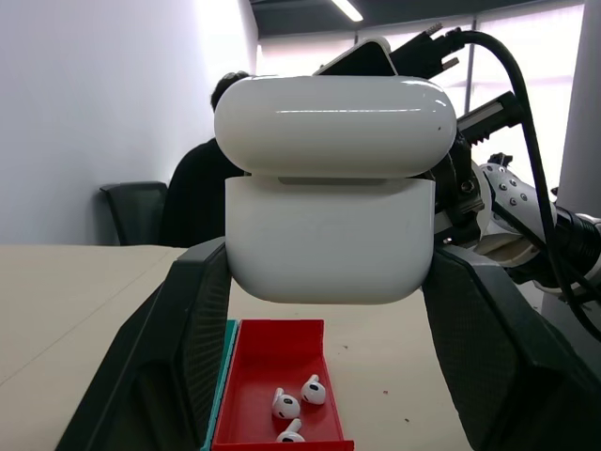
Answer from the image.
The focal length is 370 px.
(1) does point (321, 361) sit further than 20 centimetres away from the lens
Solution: Yes
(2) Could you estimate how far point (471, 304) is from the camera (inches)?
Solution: It's roughly 2.8 inches from the lens.
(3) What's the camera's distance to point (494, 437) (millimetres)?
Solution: Its depth is about 67 millimetres.
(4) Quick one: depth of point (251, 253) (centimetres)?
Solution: The depth is 8.8 centimetres.
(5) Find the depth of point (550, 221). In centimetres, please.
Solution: Somewhere near 19.8 centimetres.
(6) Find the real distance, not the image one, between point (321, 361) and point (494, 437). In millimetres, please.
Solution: About 269 millimetres.
